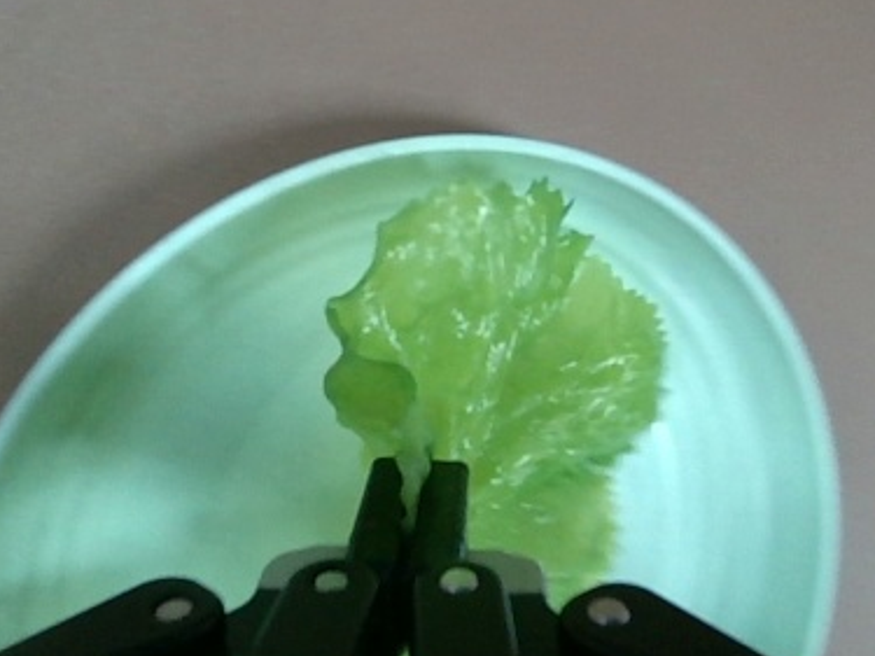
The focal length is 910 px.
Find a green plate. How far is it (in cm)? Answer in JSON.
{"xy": [141, 428], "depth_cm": 17.6}
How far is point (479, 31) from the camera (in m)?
0.21
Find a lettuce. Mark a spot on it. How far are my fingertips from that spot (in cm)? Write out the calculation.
Where the fingertips would meet: at (417, 548), depth ~ 16.4 cm
Lettuce: at (502, 360), depth ~ 18.3 cm
Ahead = object depth - fingertip depth = 18.3 - 16.4 = 1.9 cm
Right of the fingertips ~ 1.6 cm
Down from the fingertips ~ -3.1 cm
Distance = sqrt(ahead**2 + right**2 + down**2) = sqrt(1.9**2 + 1.6**2 + (-3.1)**2) = 4.0 cm
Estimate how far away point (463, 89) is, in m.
0.21
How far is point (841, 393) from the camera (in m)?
0.26
